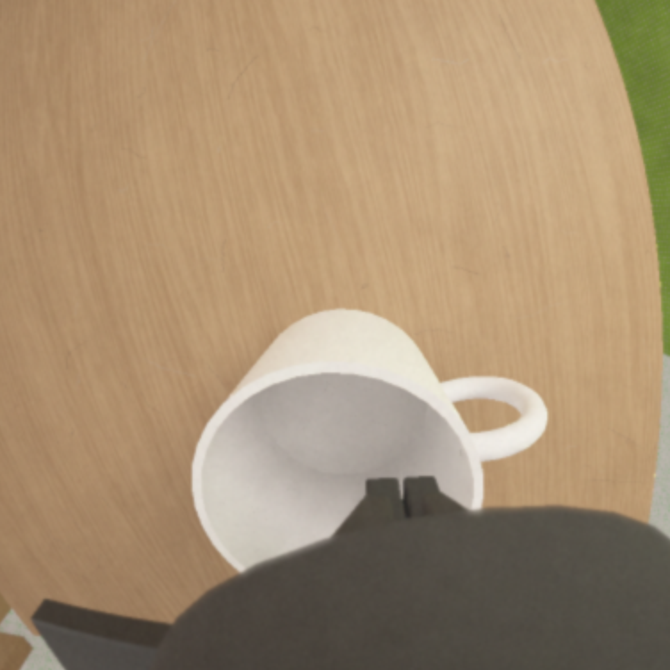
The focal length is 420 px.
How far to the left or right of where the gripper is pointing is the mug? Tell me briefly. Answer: Close to 0.7 inches to the left.
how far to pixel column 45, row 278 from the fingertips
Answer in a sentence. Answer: I'd put it at 9.0 inches.
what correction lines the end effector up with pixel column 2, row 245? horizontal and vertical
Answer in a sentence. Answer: That's 8.9 inches to the left and 3.3 inches up.
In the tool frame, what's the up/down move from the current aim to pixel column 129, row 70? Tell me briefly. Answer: Looks like 6.6 inches up.
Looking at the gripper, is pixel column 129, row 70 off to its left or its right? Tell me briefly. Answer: Left, as far as I can tell.
